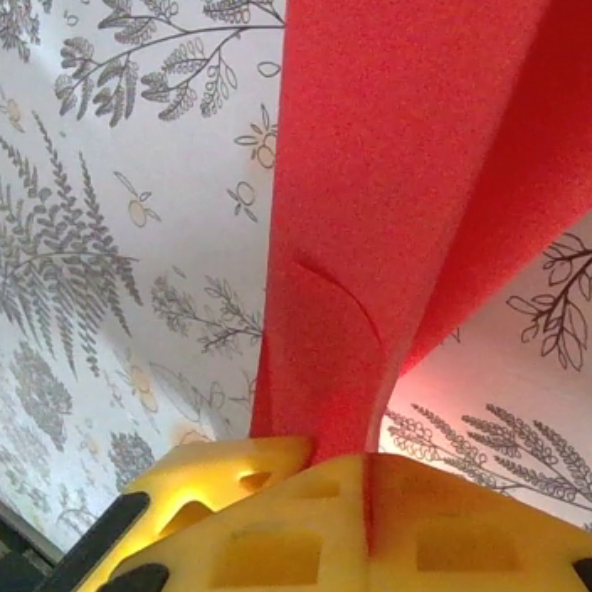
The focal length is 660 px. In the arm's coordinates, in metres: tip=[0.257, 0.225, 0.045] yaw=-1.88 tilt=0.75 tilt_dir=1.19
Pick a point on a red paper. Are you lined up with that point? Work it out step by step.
Red paper: at (515, 12)
Where the gripper would land if lowered vertically: (499, 384)
Offset right in the image ~ 0.002 m
Offset up in the image ~ 0.063 m
Image right, in the arm's axes = (cos(yaw), sin(yaw)) = (cos(-1.88), sin(-1.88)) = (-0.304, -0.953)
Image up, in the arm's axes = (-sin(yaw), cos(yaw)) = (0.953, -0.304)
Move = offset right * image right + offset up * image up = 0.002 * (-0.304, -0.953) + 0.063 * (0.953, -0.304) = (0.059, -0.021) m
New position = tip + move = (0.257, 0.225) + (0.059, -0.021) = (0.316, 0.204) m
Length of the move = sqrt(0.059**2 + (-0.021)**2) = 0.063 m
Lined up (within 0.02 m)? 0.063 >= 0.02, so no
